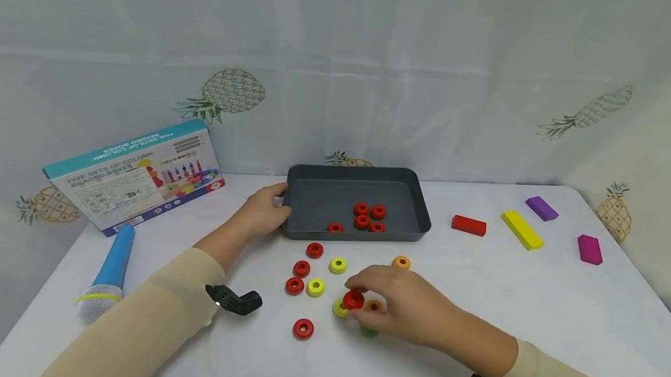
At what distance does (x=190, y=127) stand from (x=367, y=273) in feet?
1.275

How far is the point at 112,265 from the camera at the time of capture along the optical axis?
1.569 ft

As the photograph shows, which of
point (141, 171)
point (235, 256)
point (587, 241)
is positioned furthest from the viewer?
point (587, 241)

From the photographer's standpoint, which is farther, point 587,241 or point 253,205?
point 587,241

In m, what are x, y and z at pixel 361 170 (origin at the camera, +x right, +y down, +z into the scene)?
(0.058, -0.045, 0.678)

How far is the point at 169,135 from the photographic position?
49.7 cm

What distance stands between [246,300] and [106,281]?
225 mm

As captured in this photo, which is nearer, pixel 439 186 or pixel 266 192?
pixel 266 192

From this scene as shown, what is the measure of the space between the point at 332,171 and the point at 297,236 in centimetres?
18.9

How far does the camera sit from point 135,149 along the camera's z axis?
0.468 meters

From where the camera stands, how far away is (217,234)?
432 millimetres

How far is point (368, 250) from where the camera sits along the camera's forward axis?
0.543 metres

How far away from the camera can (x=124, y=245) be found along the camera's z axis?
50.9 cm

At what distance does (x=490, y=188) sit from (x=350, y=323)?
45.8 cm

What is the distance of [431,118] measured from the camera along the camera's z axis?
52.8cm

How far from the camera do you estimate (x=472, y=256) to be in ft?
1.809

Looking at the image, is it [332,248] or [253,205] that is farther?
[332,248]

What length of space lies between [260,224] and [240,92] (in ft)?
0.755

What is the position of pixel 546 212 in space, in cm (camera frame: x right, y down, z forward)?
(43.0, 5.6, 61.6)

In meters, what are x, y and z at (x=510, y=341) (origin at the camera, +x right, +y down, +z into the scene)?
(0.189, 0.184, 0.324)

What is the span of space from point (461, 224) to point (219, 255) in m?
0.442

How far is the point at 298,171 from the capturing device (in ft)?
2.200

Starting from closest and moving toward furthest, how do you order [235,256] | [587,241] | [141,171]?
[235,256] → [141,171] → [587,241]
